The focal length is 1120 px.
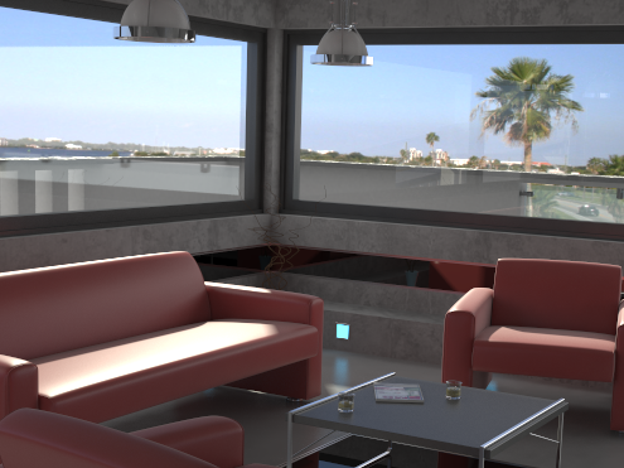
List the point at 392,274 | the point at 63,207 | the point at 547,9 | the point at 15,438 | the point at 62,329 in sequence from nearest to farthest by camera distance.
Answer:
the point at 15,438
the point at 62,329
the point at 63,207
the point at 547,9
the point at 392,274

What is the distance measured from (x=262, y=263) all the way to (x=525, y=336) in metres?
3.18

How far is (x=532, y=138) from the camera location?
8.24 m

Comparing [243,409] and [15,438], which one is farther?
[243,409]

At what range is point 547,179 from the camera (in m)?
8.20

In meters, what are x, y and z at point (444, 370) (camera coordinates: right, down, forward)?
(0.78, 0.80, 6.54)

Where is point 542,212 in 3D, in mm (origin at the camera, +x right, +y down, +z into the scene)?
(1708, -158, 8237)

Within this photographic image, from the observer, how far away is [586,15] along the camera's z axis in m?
7.78

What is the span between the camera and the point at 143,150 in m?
8.05

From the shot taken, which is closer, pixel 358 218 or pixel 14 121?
pixel 14 121

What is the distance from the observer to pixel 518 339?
252 inches

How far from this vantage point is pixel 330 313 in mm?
8571

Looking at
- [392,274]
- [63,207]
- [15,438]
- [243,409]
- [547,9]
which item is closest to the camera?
[15,438]

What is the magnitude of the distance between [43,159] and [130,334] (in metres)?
1.47

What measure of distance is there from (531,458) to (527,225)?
2757 millimetres

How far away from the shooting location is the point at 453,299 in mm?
8456

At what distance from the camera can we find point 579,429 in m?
6.43

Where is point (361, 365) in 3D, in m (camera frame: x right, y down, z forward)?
(0.36, 0.95, 8.04)

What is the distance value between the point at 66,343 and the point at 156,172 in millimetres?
2443

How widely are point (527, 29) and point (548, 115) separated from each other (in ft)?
2.09

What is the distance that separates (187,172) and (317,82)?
1.41m

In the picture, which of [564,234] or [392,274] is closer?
[564,234]

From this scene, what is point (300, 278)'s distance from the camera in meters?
9.15
